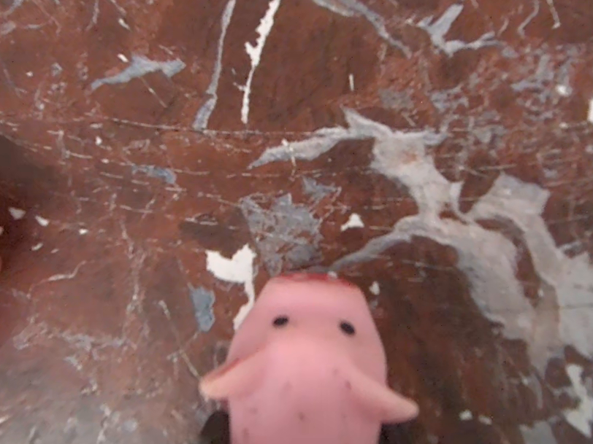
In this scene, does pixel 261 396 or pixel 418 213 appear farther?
pixel 418 213

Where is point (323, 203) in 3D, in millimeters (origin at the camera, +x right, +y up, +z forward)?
(6, 4, 111)

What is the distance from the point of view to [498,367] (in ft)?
0.355

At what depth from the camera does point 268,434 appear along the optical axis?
8.3cm

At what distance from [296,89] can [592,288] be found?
7.6 centimetres

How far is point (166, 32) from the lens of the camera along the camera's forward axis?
114mm

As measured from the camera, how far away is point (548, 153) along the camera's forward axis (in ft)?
0.360

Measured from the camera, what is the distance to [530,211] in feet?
0.359

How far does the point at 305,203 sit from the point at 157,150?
3.6 centimetres

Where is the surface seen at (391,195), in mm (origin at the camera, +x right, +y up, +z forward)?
(21, 6, 110)

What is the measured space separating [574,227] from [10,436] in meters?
0.128

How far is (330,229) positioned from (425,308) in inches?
1.01

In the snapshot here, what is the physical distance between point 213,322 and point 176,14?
67 mm

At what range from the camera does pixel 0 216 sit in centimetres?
11.3

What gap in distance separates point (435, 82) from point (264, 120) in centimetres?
4.0

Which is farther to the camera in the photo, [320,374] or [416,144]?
[416,144]

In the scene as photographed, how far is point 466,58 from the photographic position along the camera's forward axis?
11.1cm

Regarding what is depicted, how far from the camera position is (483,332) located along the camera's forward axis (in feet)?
0.356

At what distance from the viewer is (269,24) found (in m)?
0.113

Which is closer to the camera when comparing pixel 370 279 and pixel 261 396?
pixel 261 396

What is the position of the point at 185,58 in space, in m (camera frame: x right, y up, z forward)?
(-0.026, 0.036, 0.113)
